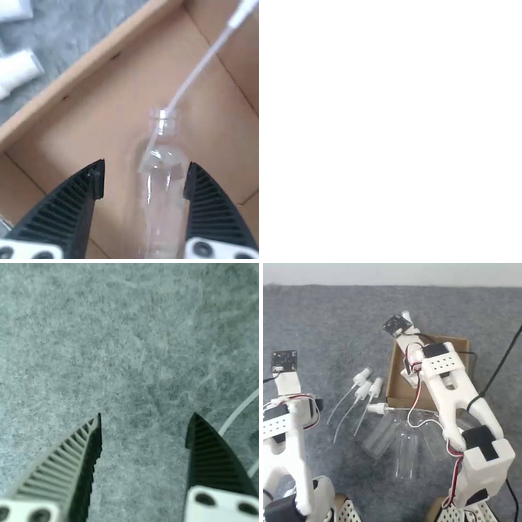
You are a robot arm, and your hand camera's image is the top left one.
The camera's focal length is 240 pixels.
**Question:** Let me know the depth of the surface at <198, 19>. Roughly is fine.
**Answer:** around 0.16 m

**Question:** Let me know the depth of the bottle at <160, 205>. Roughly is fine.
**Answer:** around 0.19 m

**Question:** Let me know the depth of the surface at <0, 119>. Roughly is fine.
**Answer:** around 0.16 m

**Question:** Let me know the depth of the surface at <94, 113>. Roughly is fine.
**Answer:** around 0.17 m

